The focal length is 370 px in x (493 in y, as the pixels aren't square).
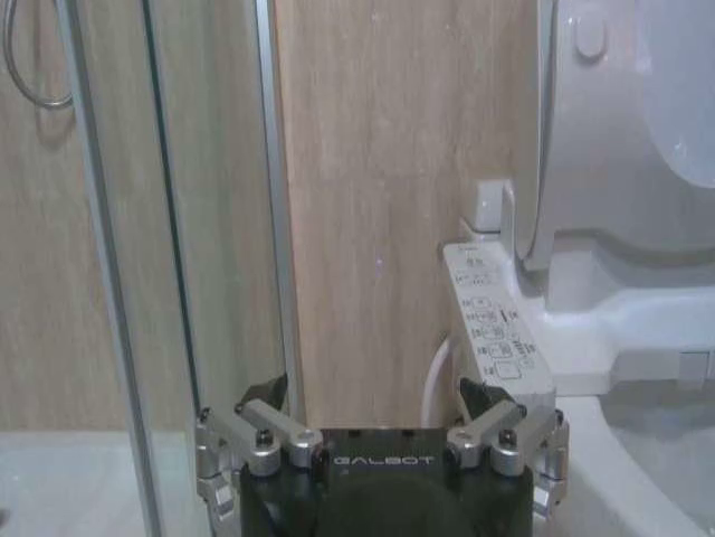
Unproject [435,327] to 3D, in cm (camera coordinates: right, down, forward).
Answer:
(17.3, 9.3, 82.0)

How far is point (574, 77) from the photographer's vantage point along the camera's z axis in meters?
0.385

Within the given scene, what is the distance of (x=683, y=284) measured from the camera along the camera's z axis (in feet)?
1.504

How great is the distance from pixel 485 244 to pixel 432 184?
0.226m

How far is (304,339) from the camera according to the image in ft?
2.720

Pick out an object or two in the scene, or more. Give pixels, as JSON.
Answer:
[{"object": "button panel", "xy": [497, 331]}]

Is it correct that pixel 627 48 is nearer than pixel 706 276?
Yes

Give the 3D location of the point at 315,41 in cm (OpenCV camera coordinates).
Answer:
(-8.8, -35.1, 73.4)

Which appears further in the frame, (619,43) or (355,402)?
(355,402)

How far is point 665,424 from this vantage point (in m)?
0.425

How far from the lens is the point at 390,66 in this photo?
2.394 ft

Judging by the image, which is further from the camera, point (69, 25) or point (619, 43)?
point (619, 43)

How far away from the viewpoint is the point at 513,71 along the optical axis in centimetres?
71.0

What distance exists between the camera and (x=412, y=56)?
2.373ft

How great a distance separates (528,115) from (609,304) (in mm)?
213

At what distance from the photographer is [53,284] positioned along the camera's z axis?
2.827ft

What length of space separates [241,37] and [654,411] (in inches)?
30.57

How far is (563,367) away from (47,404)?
45.06 inches
